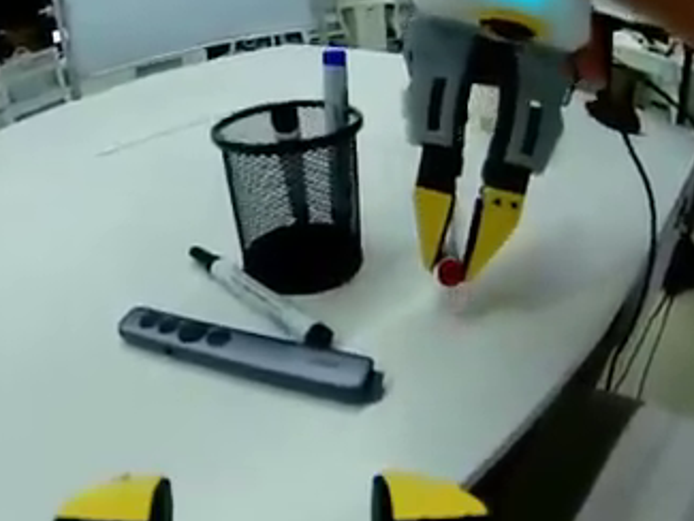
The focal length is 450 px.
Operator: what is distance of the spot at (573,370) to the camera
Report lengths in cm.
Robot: around 21.7 cm
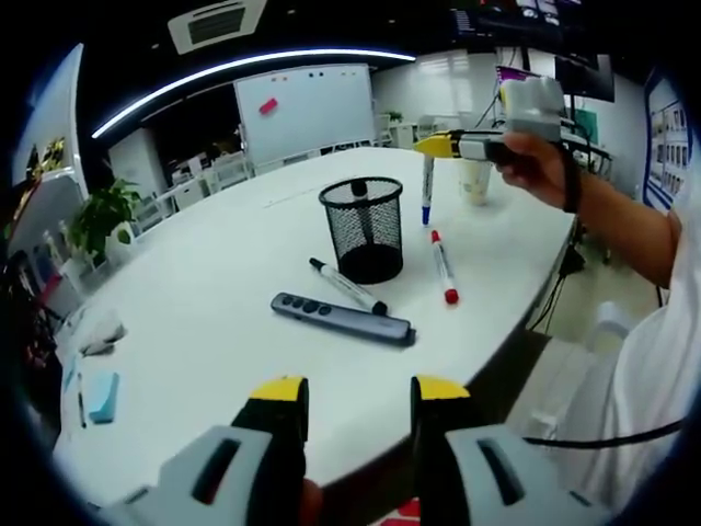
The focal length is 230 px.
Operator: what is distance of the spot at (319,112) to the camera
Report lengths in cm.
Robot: around 120.3 cm
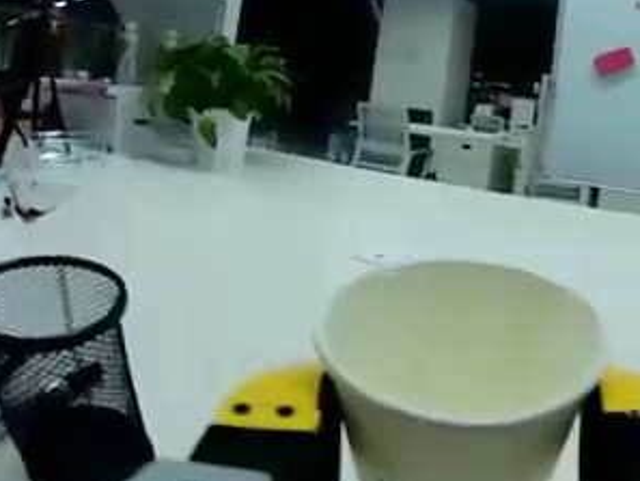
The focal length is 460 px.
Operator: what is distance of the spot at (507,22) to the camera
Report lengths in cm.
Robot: around 502.2 cm
